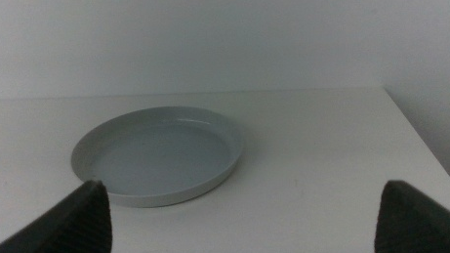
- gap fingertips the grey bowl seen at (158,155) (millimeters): 384
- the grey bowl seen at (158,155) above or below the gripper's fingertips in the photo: above
